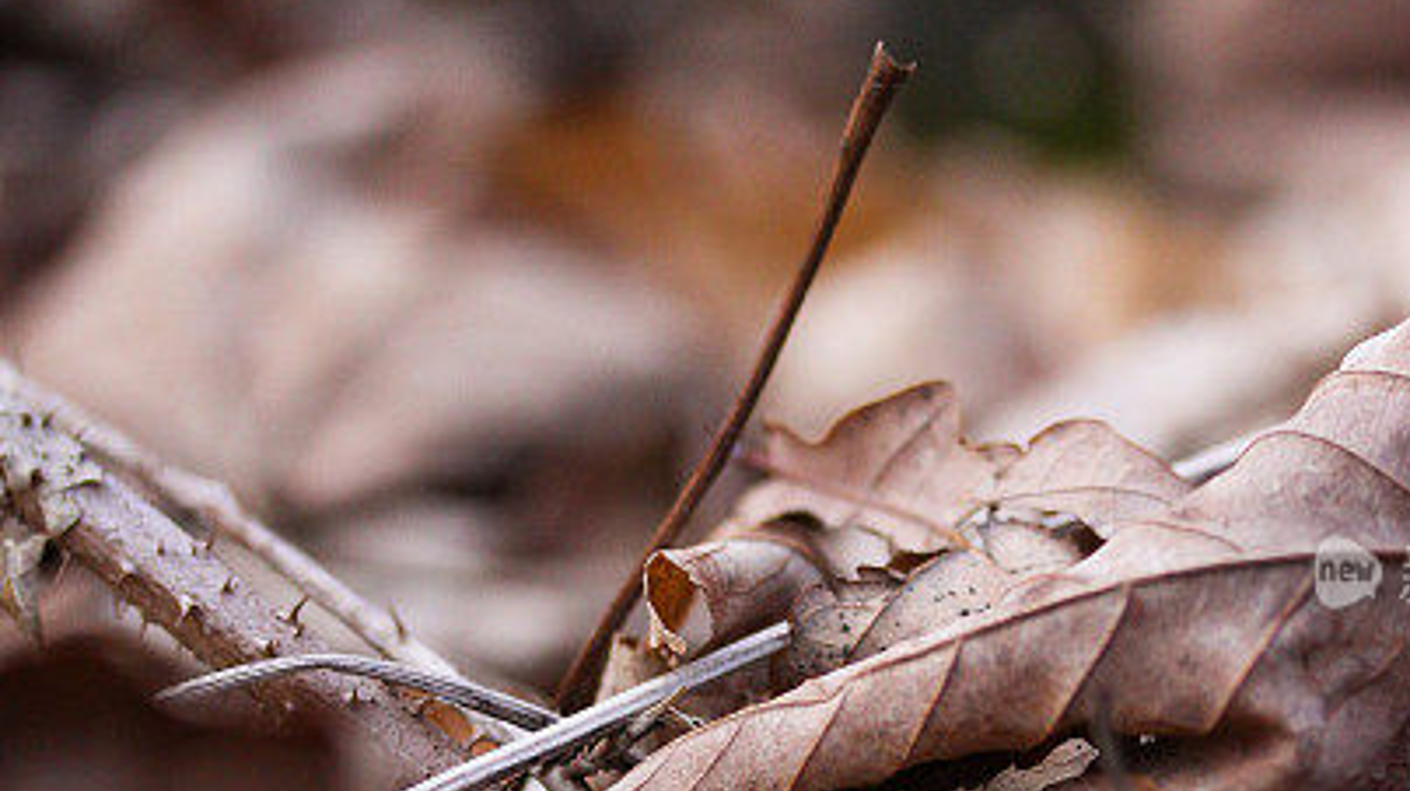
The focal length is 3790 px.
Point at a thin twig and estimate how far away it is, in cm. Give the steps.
Position in the image: (753, 383)
Edges: (572, 705), (900, 68)
Size in pixels = sqrt((900 - 572)**2 + (705 - 68)**2) = 716 px
Real size ~ 5.0 cm
Distance = focal length * real size / size in pixels = 3790 * 5.0 / 716 = 26.5 cm
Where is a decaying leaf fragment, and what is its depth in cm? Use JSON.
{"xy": [1250, 614], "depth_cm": 25.0}
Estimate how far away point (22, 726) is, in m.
0.252
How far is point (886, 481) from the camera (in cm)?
29.1
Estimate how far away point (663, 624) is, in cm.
27.3
